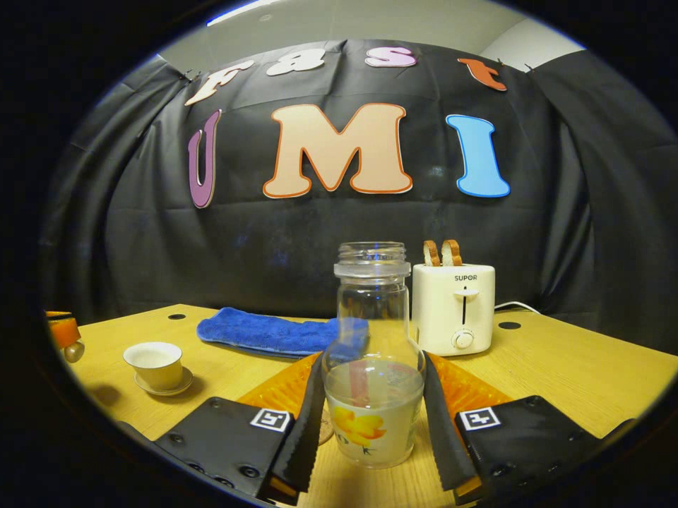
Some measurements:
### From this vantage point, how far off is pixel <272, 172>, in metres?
0.631 metres

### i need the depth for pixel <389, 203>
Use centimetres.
60.4 centimetres

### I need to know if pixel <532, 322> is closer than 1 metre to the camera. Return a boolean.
true

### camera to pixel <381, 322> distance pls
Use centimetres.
11.5 centimetres

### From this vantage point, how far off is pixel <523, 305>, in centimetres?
53.7 centimetres

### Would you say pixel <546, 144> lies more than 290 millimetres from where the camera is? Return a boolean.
true

